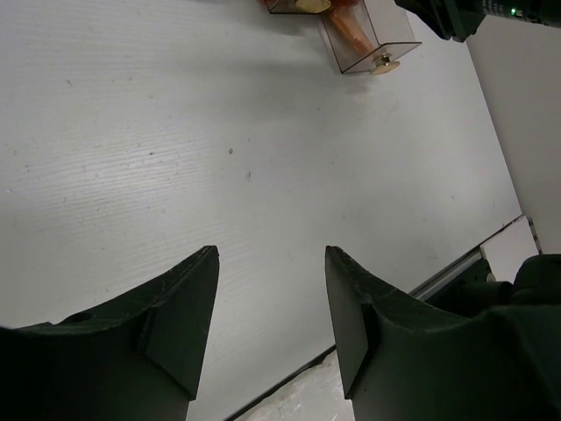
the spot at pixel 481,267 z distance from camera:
51 cm
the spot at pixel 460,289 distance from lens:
45 cm
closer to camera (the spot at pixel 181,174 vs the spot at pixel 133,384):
The spot at pixel 133,384
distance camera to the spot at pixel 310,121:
38 cm
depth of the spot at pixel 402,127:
47 cm
